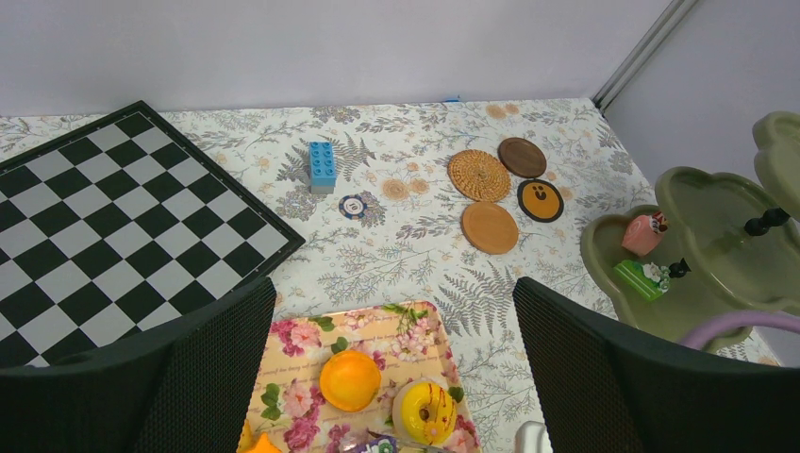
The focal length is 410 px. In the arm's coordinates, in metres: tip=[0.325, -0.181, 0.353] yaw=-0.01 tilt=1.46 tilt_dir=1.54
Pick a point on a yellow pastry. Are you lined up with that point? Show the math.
Yellow pastry: pixel (424, 406)
Spot straight below the gripper: (321, 420)
Offset right in the image ≈ 0.103 m
Offset up in the image ≈ 0.014 m
Image right, in the arm's axes = (cos(yaw), sin(yaw)) = (cos(-0.01), sin(-0.01)) = (1.000, -0.010)
Image up, in the arm's axes = (-sin(yaw), cos(yaw)) = (0.010, 1.000)
Move = offset right × image right + offset up × image up = 0.103 × (1.000, -0.010) + 0.014 × (0.010, 1.000) = (0.103, 0.013) m
Target = tip + move = (0.325, -0.181) + (0.103, 0.013) = (0.428, -0.168) m
Distance to move = √(0.103² + 0.013²) = 0.104 m
Lined up (within 0.02 m)? 0.104 ≥ 0.02, so no
